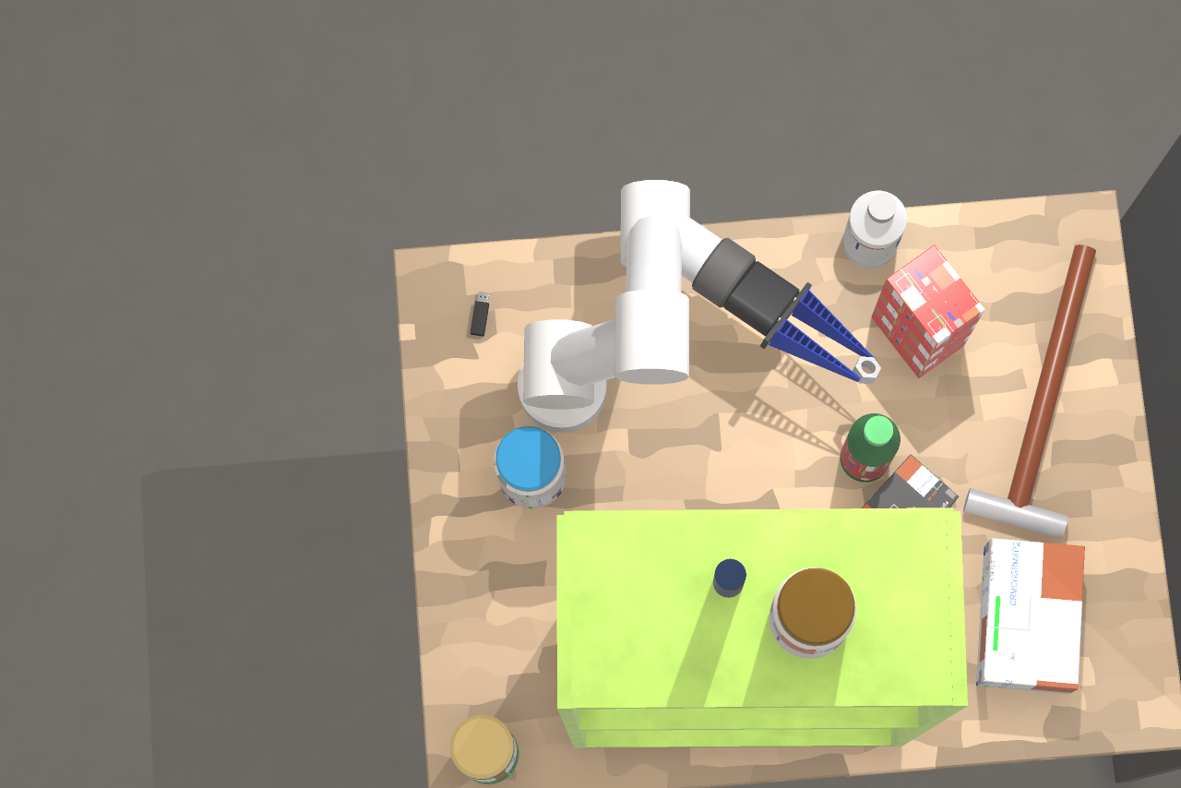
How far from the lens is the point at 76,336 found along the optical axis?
11.010 feet

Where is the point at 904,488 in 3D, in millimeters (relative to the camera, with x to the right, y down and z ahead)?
(339, 102, 2587)

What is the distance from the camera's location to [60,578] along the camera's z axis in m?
3.285

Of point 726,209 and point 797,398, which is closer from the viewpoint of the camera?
point 797,398

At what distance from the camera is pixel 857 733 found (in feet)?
8.487

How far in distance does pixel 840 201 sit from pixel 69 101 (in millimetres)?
1108

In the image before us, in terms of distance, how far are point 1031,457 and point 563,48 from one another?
1108 millimetres

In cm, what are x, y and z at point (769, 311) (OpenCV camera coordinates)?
(19.2, -8.8, 256.4)

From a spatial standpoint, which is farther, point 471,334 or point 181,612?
point 181,612

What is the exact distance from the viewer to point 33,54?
3445 mm

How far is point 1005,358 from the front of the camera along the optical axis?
8.802 feet

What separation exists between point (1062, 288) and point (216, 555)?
1.246 meters

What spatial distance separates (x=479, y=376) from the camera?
8.830ft

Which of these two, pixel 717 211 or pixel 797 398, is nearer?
pixel 797 398

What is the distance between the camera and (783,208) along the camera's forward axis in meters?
3.373

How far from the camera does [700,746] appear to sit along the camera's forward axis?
8.489 feet

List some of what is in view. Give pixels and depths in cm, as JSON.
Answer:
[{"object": "box", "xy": [926, 311], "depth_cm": 252.2}]

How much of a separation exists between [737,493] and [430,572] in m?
0.351
